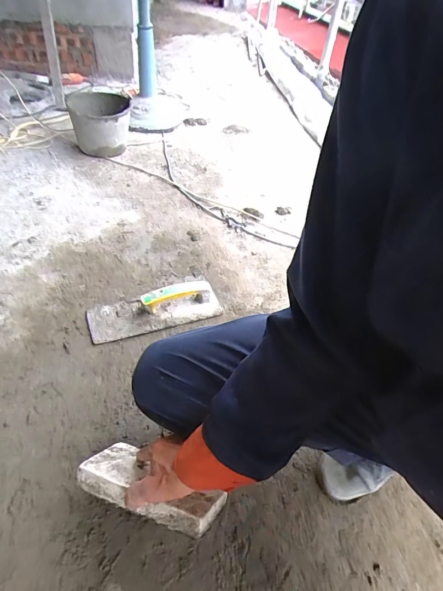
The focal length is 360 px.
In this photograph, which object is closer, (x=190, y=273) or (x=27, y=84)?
(x=190, y=273)

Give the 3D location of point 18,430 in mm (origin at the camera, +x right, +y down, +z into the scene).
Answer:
(-346, 231, 613)

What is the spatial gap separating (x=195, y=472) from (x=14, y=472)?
33.4cm

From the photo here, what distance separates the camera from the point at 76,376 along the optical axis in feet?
2.306

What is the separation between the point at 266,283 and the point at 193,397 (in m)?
0.532

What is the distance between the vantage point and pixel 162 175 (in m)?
1.349

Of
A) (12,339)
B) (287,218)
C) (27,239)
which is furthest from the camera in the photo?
(287,218)

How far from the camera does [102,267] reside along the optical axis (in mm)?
950

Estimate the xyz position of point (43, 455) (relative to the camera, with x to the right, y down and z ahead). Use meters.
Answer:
(-0.291, 0.260, 0.588)

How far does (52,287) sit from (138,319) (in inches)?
10.07

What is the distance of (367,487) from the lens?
563mm

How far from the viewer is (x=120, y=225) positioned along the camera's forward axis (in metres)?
1.088

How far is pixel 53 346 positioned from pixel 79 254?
31.5 cm

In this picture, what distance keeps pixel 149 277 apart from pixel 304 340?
2.142 feet

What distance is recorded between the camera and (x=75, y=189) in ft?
3.992

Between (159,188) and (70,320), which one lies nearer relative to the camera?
(70,320)

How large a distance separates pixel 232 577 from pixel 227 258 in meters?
0.716

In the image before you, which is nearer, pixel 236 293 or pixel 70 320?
pixel 70 320

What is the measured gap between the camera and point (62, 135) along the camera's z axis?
157.0cm

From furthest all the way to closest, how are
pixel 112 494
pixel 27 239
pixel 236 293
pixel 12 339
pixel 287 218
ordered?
pixel 287 218 > pixel 27 239 > pixel 236 293 > pixel 12 339 > pixel 112 494

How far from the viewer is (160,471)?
0.437 metres

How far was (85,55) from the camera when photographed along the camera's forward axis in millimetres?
2193

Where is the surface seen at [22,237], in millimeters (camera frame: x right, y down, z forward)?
(-559, -162, 1012)
